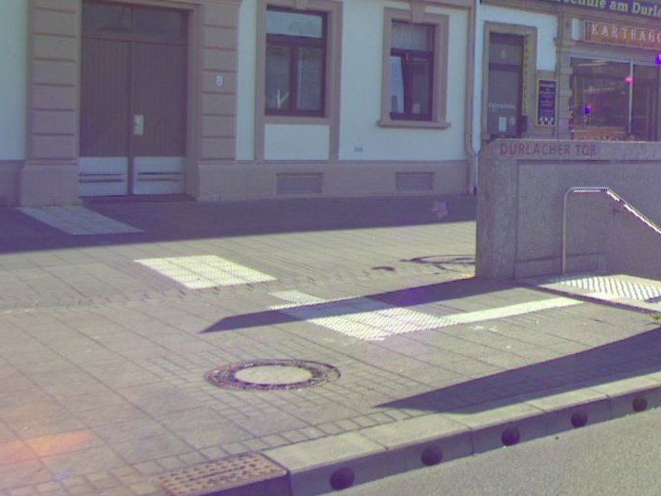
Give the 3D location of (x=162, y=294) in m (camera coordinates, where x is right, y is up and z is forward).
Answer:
(-1.43, -0.38, 8.75)

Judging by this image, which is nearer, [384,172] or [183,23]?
[183,23]

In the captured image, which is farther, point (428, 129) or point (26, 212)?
point (428, 129)

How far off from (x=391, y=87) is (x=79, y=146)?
19.2 ft

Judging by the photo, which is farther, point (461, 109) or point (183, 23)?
point (461, 109)

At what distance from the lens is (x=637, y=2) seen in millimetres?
21230

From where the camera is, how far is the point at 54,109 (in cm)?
1508

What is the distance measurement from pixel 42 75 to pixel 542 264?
29.3 feet

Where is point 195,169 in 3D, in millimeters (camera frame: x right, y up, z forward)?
(-2191, 1277, 16369)

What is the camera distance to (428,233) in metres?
12.9

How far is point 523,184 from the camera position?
899 centimetres

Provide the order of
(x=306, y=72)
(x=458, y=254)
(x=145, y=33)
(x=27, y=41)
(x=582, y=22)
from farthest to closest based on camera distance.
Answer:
(x=582, y=22)
(x=306, y=72)
(x=145, y=33)
(x=27, y=41)
(x=458, y=254)

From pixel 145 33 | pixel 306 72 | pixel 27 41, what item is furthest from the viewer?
pixel 306 72

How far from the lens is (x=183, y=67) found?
1633cm

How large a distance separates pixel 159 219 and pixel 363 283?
538 centimetres

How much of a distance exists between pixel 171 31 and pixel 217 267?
746 centimetres

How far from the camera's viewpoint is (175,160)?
54.2 feet

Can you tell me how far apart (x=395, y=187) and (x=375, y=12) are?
3.25 meters

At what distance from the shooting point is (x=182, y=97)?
1640 cm

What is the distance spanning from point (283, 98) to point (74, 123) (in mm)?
3728

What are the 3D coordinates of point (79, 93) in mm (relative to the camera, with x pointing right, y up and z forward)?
(-3850, 2350, 15572)

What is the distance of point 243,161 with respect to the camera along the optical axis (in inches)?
663

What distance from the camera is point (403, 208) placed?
51.8 feet
